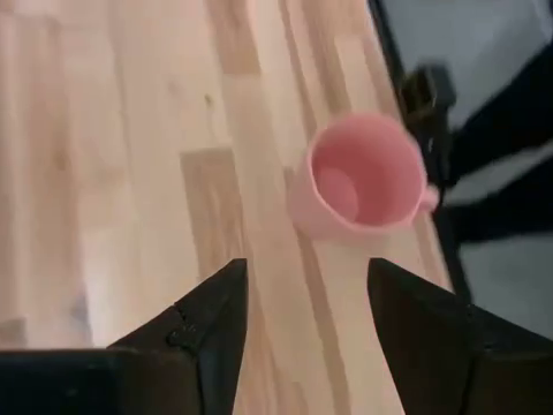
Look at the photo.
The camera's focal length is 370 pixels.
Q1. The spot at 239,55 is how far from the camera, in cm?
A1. The distance between the lens and the spot at 239,55 is 38 centimeters.

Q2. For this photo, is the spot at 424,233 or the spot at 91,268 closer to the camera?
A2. From the camera's viewpoint, the closer of the spot at 424,233 and the spot at 91,268 is the spot at 91,268.

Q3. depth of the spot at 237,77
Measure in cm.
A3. The spot at 237,77 sits 37 centimeters from the camera.

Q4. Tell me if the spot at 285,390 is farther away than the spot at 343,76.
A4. no

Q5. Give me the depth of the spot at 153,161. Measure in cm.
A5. Along the camera's viewing axis, the spot at 153,161 is 33 centimeters out.

